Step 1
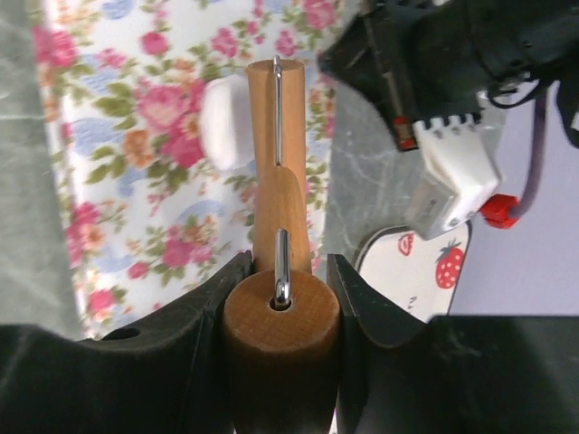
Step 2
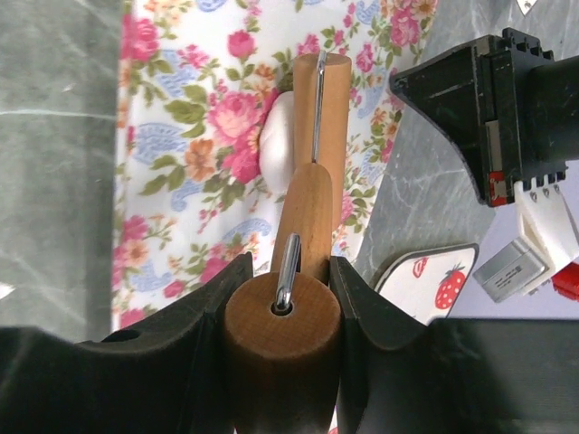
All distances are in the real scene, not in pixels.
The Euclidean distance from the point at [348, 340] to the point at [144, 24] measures 16.7 cm.
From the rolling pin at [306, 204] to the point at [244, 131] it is 9.1 cm.
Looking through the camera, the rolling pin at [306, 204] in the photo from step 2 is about 16.6 cm away.
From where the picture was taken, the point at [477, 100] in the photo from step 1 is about 26.5 cm away.
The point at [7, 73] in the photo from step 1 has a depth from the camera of 21.2 cm.
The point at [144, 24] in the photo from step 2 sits 17.8 cm from the camera.
